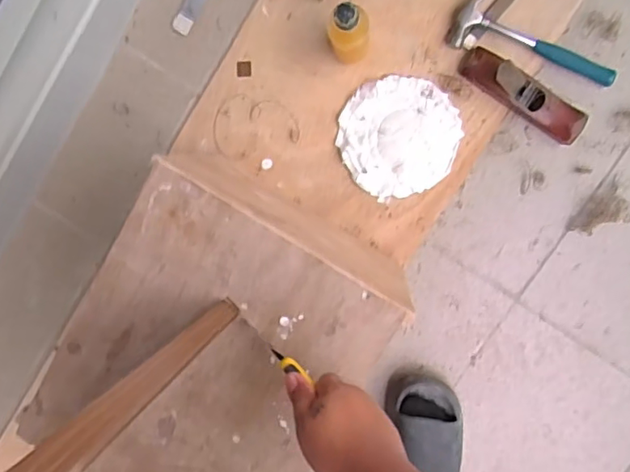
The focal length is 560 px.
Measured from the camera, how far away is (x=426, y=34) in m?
0.837

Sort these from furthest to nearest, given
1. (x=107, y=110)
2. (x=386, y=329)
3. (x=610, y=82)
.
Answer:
1. (x=107, y=110)
2. (x=610, y=82)
3. (x=386, y=329)

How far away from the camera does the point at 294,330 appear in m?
0.587

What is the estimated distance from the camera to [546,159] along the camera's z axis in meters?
0.839

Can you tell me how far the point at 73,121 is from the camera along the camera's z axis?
34.85 inches

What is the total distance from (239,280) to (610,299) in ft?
1.910

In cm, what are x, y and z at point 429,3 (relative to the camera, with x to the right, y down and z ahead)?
(17.0, -34.4, 83.3)

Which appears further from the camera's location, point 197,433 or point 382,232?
point 382,232

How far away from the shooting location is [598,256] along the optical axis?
0.842 metres

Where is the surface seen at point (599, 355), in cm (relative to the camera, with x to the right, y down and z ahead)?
(43.3, 18.1, 85.5)

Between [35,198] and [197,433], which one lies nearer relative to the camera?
[197,433]

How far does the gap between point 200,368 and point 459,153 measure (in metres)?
0.501

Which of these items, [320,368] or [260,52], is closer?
[320,368]

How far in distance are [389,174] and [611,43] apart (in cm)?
36.9

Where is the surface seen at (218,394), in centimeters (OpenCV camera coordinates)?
(-10.2, 16.9, 59.8)

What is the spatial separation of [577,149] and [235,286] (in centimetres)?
56.2

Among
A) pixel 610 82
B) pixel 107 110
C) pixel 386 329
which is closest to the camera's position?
pixel 386 329

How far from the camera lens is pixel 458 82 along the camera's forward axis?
0.831m

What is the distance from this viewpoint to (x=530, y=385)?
0.874 meters

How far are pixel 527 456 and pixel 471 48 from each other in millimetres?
630

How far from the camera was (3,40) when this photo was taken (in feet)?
2.324

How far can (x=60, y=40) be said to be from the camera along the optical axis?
2.470ft

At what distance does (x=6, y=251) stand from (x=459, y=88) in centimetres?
75.3
